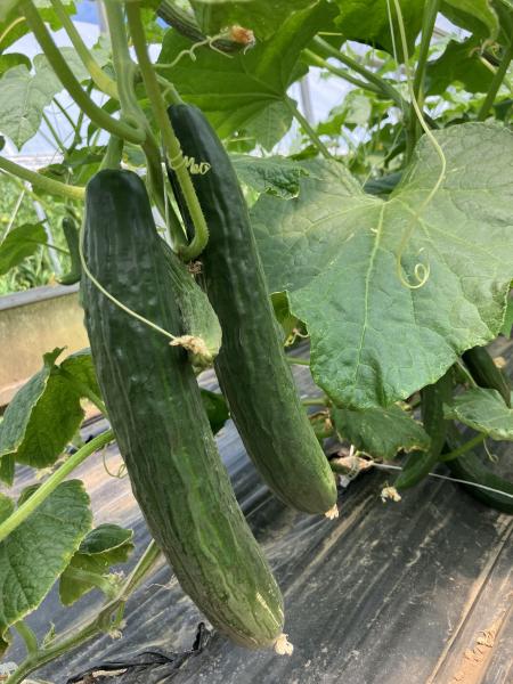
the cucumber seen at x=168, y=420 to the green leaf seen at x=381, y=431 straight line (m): 0.230
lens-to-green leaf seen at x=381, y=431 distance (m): 0.604
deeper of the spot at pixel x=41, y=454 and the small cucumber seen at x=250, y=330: spot at pixel x=41, y=454
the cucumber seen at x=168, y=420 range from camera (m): 0.409
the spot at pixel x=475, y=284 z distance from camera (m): 0.476
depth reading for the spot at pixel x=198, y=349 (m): 0.395
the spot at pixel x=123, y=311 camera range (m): 0.404
